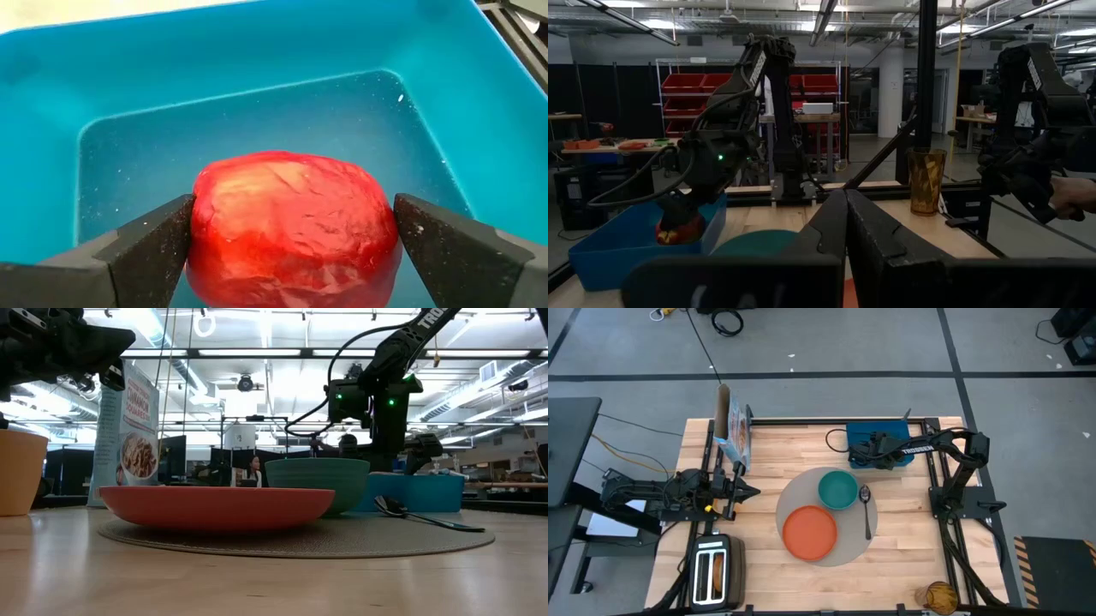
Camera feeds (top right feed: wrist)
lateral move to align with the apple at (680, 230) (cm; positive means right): -23.4
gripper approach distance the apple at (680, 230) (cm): 26.8
